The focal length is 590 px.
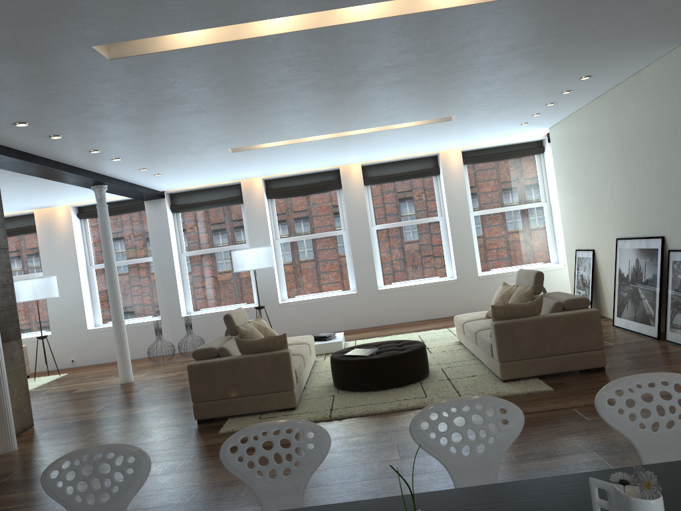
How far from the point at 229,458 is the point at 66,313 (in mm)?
9941

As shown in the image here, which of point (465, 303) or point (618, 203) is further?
point (465, 303)

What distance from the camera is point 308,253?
36.7 ft

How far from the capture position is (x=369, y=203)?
11.2m

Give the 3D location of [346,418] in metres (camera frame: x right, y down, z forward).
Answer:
(0.06, 1.43, 5.20)

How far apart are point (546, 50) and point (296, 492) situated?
15.0 feet

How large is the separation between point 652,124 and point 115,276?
7.23 m

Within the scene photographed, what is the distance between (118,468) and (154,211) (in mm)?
9205

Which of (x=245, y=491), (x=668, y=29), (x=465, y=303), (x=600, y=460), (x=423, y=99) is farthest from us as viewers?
(x=465, y=303)

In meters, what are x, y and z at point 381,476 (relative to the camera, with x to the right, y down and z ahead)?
(0.26, 1.41, 3.78)

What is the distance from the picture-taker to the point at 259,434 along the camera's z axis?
2.28m

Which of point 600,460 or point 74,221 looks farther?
point 74,221

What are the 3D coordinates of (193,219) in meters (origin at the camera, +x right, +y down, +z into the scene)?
(-2.81, -0.69, 11.28)

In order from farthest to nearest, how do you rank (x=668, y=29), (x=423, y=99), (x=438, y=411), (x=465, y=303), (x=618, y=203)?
(x=465, y=303), (x=618, y=203), (x=423, y=99), (x=668, y=29), (x=438, y=411)

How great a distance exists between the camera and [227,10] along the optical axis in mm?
3558

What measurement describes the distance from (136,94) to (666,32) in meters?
4.67

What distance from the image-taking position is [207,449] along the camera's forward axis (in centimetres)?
486

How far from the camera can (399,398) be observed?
5.53 meters

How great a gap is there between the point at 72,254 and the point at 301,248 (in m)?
4.26

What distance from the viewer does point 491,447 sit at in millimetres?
2202

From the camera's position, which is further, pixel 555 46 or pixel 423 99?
pixel 423 99

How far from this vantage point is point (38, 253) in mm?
11388

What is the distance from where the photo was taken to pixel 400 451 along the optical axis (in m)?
4.18
